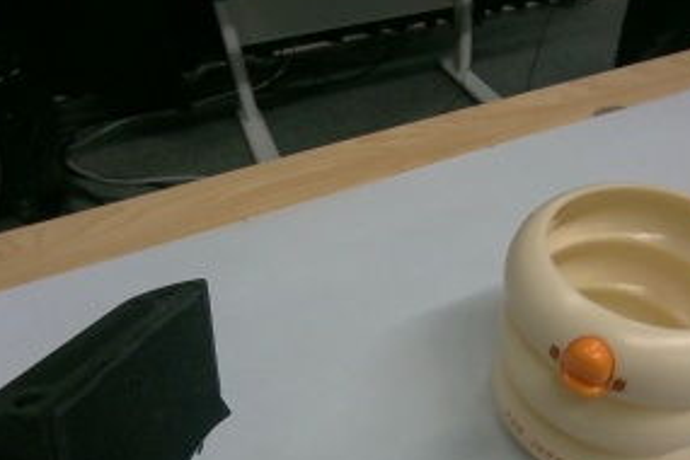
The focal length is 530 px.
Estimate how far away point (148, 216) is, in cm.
39.9
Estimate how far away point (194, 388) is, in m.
0.080
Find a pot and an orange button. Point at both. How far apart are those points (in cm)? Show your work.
Pot: pixel (623, 342), depth ≈ 16.4 cm
Orange button: pixel (587, 364), depth ≈ 16.8 cm
Offset across the image ≈ 1.3 cm
Depth offset = 16.8 − 16.4 = 0.4 cm
Straight-line distance = √(offset across the image² + depth offset²) = √(1.3² + 0.4²) = 1.4 cm
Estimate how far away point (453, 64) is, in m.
1.836
